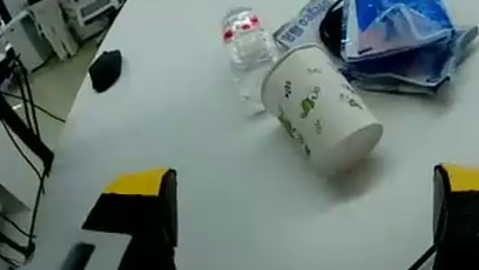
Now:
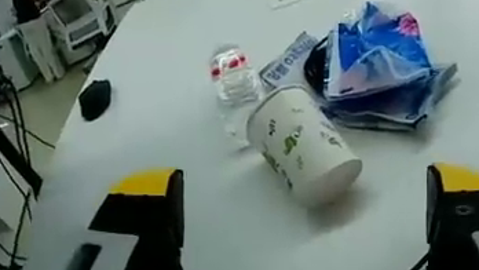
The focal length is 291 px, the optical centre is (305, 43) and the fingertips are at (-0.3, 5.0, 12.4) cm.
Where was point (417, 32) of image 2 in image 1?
out of view
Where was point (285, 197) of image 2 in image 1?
[302, 163]
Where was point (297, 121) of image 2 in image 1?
[315, 82]
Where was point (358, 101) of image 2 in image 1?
[377, 62]
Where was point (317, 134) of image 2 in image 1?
[335, 96]
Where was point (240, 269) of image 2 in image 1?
[255, 240]
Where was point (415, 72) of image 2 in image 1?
[436, 33]
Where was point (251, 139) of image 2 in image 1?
[266, 103]
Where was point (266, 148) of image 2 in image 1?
[282, 111]
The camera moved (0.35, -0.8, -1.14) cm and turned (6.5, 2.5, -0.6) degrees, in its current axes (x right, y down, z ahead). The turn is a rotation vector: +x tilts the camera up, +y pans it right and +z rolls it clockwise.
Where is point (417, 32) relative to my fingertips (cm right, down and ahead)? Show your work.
Match in image 1: out of view, so can't triangulate
Estimated depth ~ 32.9 cm
Right of the camera ~ 13.4 cm
Down from the camera ~ -1.3 cm
From the fingertips = (right, down, depth) - fingertips = (13.4, -1.3, 32.9) - (-0.3, 5.0, 12.4) = (13.7, -6.3, 20.5) cm
Between the fingers? no
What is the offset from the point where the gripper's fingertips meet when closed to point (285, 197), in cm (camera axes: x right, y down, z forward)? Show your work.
Match in image 1: (302, 163)
Lens distortion: too large to triangulate
Estimated depth ~ 22.0 cm
Right of the camera ~ -1.7 cm
Down from the camera ~ 13.0 cm
From the fingertips = (right, down, depth) - fingertips = (-1.7, 13.0, 22.0) - (-0.3, 5.0, 12.4) = (-1.4, 8.0, 9.6) cm
Between the fingers? no
